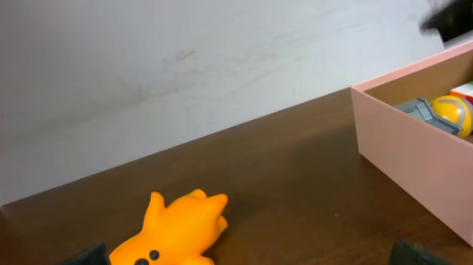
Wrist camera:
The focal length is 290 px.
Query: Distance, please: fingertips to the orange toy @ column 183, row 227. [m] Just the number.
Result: 0.231
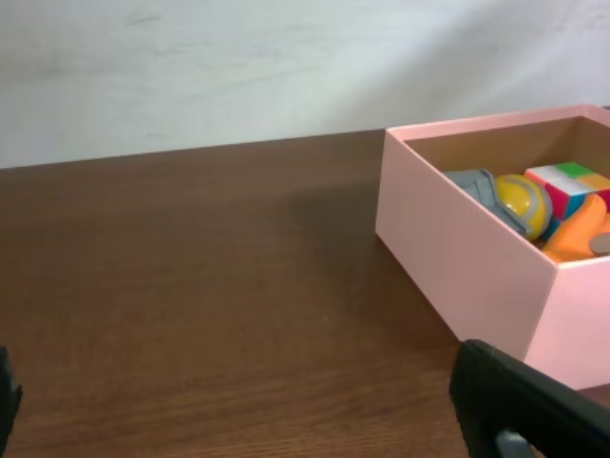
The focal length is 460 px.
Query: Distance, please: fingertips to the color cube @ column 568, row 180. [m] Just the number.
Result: 0.405
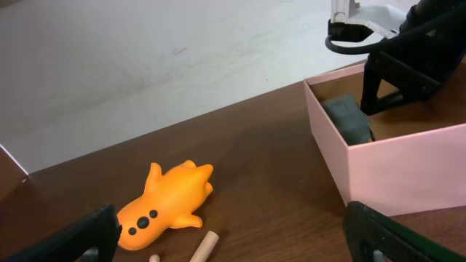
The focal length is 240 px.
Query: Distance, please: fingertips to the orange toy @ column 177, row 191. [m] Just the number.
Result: 0.231
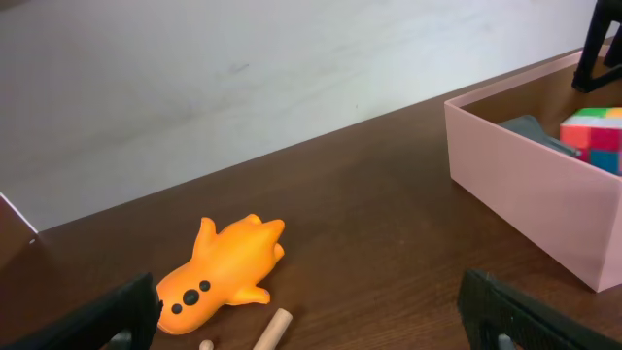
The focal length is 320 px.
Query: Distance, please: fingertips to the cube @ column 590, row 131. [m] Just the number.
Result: 0.355
